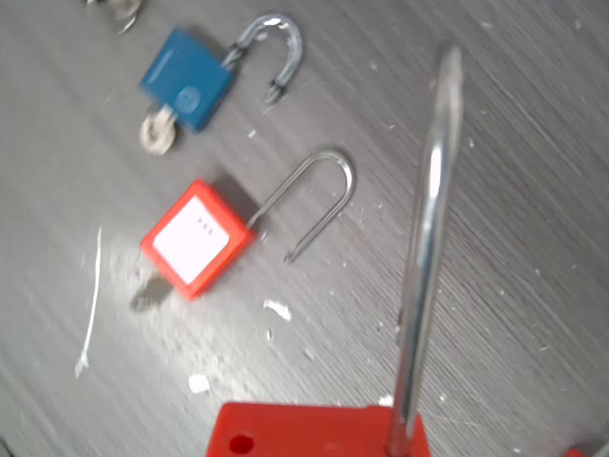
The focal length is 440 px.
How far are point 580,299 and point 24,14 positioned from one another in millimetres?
330

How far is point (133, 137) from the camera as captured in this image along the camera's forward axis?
0.823ft

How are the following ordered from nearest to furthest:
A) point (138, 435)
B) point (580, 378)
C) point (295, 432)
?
point (295, 432) → point (580, 378) → point (138, 435)

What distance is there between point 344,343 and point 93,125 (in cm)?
17.8

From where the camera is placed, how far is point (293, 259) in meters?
0.234

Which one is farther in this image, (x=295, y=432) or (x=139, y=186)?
(x=139, y=186)

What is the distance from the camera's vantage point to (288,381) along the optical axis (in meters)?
0.235

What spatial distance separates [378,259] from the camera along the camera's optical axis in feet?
0.754

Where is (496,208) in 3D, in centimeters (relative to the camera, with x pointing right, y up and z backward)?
(9.7, 0.9, -22.2)

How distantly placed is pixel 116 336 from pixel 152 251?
0.061 meters

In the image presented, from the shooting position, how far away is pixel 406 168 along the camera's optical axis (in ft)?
0.751

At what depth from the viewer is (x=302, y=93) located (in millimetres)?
237

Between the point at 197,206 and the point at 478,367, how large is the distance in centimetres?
16.3

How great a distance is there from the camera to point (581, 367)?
214 millimetres

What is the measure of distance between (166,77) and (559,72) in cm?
19.5

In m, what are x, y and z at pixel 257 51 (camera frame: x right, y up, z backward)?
(-0.025, 0.086, -0.242)

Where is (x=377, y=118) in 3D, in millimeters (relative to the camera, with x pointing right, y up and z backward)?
(38, 52, -232)

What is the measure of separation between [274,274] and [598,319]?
166 mm

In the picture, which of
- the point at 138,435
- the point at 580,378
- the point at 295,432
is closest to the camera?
the point at 295,432

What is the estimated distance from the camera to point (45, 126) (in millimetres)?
259

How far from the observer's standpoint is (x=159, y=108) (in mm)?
245

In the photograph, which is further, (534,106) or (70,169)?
(70,169)

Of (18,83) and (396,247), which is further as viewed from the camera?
(18,83)
